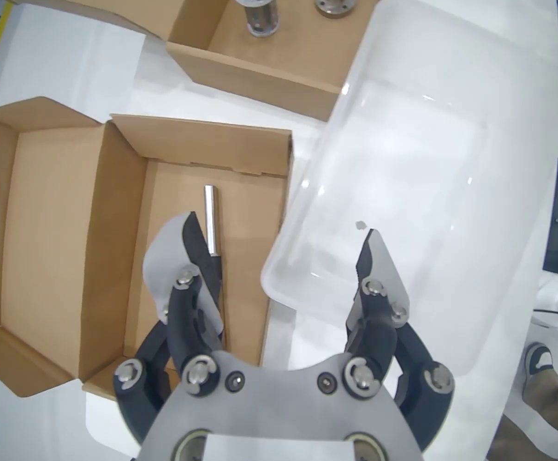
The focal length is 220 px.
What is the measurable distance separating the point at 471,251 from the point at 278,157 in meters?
0.268

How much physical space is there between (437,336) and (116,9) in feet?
1.847

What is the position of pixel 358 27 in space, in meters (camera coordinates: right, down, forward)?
(0.105, -0.269, 0.276)

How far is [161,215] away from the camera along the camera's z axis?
30.3 centimetres

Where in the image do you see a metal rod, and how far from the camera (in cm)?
(212,221), 28.4 cm

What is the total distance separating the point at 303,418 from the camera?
0.053 metres

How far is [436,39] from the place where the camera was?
0.226m

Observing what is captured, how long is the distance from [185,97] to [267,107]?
117 mm

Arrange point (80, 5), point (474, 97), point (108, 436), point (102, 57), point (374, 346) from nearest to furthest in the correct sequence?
point (374, 346)
point (80, 5)
point (474, 97)
point (108, 436)
point (102, 57)

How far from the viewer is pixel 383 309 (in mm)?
86

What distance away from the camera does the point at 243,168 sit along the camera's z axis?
0.907ft

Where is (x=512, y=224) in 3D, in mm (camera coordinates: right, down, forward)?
(298, -8, 267)

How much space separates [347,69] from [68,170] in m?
0.382

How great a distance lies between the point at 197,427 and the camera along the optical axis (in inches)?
2.02

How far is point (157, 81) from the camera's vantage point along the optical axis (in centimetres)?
30.0

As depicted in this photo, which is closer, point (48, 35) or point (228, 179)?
point (228, 179)

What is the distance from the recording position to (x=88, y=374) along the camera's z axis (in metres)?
0.257

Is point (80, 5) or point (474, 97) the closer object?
point (80, 5)
